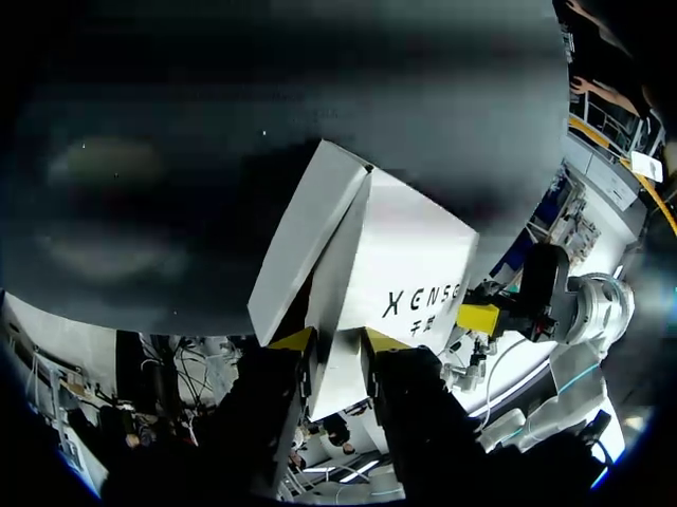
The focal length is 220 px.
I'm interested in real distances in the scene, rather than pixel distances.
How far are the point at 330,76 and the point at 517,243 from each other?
453.1 centimetres

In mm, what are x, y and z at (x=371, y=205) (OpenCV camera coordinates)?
(13, -18, 91)

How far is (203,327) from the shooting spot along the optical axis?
16.3 centimetres

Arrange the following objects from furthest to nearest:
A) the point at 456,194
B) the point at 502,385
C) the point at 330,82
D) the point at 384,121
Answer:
1. the point at 502,385
2. the point at 456,194
3. the point at 384,121
4. the point at 330,82

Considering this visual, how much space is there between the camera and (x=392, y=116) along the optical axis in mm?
120

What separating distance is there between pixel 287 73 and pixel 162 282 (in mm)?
148

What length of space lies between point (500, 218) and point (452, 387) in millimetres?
1336

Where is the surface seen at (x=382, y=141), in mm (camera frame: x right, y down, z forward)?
(27, -68, 129)

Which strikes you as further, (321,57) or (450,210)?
(450,210)

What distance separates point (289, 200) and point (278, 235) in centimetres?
2.2

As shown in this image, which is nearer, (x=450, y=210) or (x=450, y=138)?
(x=450, y=138)

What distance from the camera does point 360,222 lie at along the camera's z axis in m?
0.092

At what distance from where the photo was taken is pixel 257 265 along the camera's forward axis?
149 millimetres

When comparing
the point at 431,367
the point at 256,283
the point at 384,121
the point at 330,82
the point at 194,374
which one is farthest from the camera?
the point at 194,374

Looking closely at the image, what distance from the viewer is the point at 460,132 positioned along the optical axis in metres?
0.153

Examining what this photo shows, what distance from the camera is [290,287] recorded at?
0.384ft

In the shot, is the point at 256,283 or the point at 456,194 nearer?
the point at 256,283

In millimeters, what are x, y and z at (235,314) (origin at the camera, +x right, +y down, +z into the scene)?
(-90, 57, 172)

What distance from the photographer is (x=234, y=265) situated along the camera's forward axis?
0.139 meters

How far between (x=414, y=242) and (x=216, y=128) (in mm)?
117

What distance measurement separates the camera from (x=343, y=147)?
0.398 feet

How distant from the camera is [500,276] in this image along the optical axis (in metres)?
3.521
